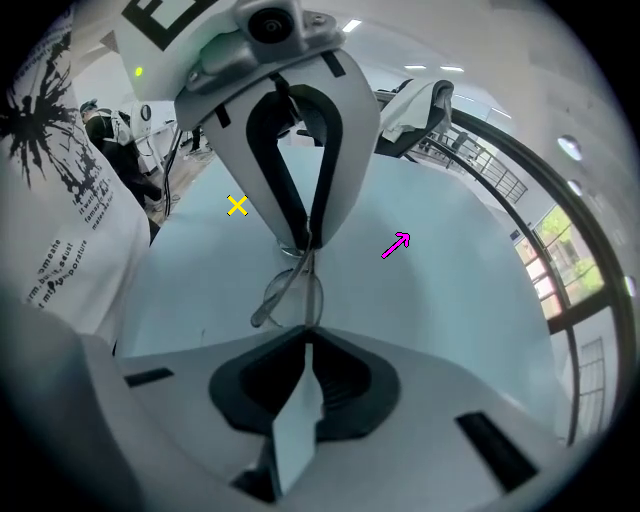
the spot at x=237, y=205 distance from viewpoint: 0.21 metres
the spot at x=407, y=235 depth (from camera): 0.20 metres
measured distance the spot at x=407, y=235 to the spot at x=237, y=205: 0.26 metres
